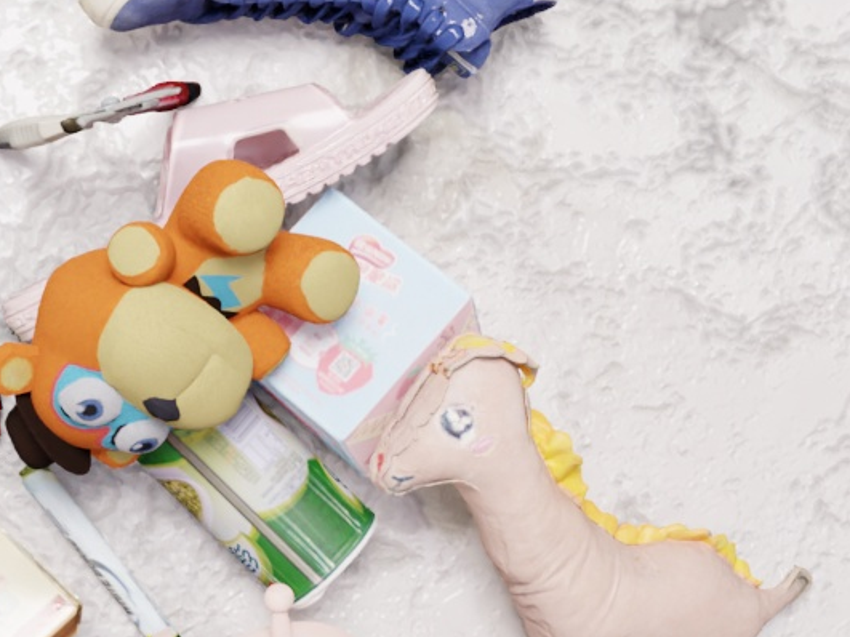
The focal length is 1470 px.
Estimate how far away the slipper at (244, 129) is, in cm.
72.3
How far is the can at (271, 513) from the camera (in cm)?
75.1
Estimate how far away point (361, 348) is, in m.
0.69
